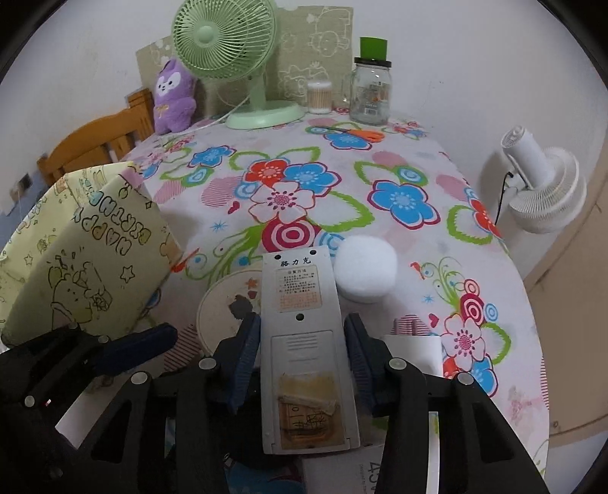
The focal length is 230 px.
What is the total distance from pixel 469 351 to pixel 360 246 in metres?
0.114

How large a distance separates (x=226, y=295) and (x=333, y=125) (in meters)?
0.380

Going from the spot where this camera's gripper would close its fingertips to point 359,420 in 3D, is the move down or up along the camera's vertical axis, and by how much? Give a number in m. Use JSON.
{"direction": "down", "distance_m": 0.055}

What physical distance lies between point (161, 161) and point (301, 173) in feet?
0.898

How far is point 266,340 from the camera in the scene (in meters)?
0.113

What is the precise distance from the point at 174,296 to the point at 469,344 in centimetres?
22.8

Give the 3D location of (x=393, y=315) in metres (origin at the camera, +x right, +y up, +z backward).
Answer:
(0.063, -0.038, -0.150)

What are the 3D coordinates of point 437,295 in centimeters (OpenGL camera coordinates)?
(10.4, -2.7, -15.6)

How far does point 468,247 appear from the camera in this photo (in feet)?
0.609

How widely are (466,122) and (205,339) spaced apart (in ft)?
2.388

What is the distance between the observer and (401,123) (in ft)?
1.347

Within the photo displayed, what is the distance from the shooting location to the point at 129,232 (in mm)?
128

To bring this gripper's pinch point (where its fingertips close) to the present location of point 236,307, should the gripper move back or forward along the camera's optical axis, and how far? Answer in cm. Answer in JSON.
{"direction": "forward", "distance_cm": 2.0}

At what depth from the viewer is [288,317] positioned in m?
0.121

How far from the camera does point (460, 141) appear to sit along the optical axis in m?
0.483

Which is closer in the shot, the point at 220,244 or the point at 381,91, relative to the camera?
the point at 220,244

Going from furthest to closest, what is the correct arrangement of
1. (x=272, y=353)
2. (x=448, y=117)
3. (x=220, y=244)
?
(x=448, y=117) → (x=220, y=244) → (x=272, y=353)

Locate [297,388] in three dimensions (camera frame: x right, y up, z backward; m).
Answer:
(-0.002, -0.059, -0.096)

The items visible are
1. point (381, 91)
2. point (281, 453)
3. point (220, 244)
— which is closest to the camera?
point (281, 453)

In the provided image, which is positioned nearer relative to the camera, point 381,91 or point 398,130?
point 381,91

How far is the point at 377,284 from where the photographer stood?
0.149m

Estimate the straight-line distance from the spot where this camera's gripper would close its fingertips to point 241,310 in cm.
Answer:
4.5

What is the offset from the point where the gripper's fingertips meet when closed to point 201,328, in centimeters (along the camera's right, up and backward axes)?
(-6.9, -1.0, -1.4)

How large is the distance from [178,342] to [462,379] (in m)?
0.166

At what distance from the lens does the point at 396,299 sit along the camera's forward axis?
15.7 centimetres

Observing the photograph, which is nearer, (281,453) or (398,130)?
(281,453)

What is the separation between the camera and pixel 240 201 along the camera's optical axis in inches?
9.32
